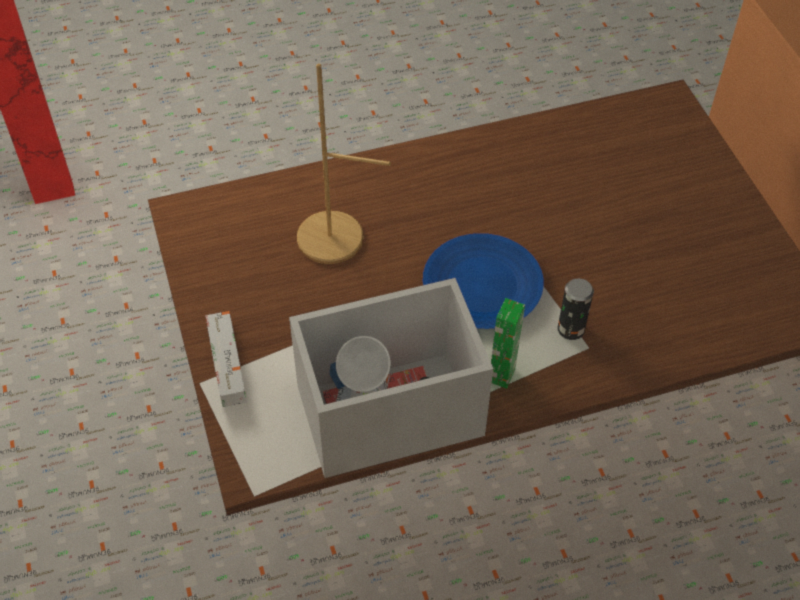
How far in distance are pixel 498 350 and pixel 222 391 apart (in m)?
0.507

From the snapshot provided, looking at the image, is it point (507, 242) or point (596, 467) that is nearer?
point (507, 242)

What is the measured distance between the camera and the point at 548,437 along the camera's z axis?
3.016 metres

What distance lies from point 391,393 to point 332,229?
1.901 ft

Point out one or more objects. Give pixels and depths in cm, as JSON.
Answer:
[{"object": "plate", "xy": [487, 274], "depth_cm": 232.0}, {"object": "box", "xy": [506, 341], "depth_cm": 204.7}]

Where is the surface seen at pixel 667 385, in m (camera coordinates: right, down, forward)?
(0.502, 0.160, 2.170)

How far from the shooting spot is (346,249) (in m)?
2.344

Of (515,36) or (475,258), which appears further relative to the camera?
(515,36)

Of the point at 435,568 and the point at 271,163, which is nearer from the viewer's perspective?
the point at 435,568

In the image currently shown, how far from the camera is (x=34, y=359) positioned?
315.4cm

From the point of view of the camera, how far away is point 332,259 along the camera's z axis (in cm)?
232.9

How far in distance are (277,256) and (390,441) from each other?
528mm

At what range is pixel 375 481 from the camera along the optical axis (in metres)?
2.936

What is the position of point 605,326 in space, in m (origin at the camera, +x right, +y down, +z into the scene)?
(0.399, 0.052, 2.250)

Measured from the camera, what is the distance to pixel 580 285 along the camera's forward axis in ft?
7.022

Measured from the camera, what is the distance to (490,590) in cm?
276.3

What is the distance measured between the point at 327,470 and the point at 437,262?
51.8cm

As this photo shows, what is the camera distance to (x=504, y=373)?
6.974 feet
